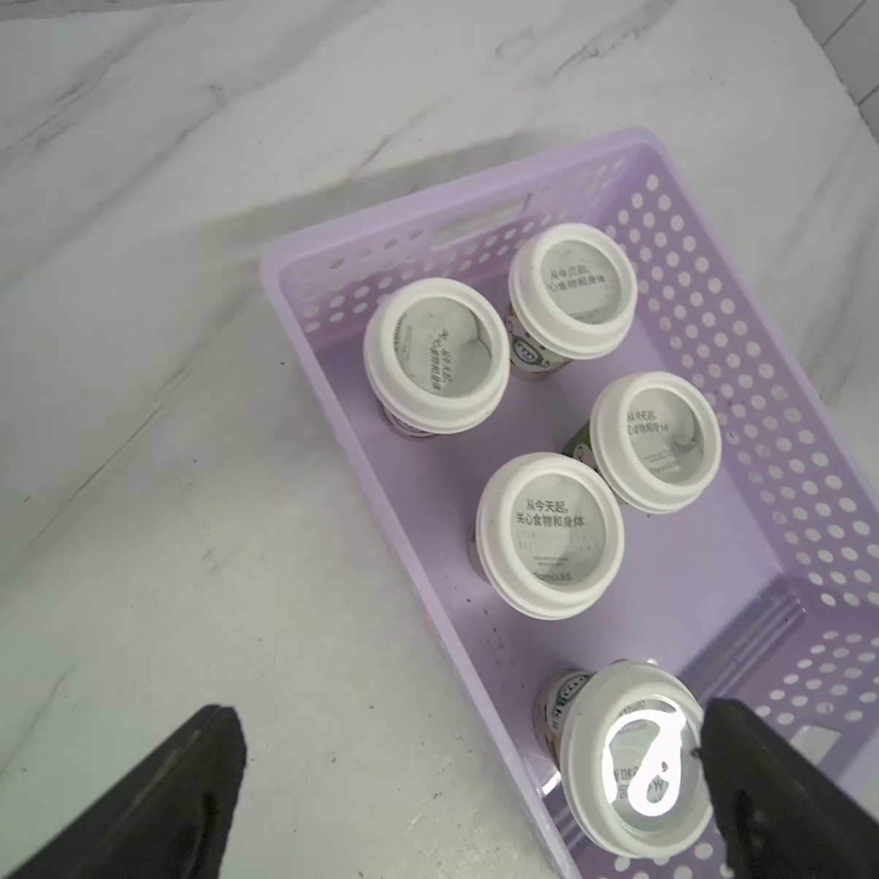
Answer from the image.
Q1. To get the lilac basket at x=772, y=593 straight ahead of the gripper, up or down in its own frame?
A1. Move the gripper down.

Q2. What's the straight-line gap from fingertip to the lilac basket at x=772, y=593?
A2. 336 mm, roughly.

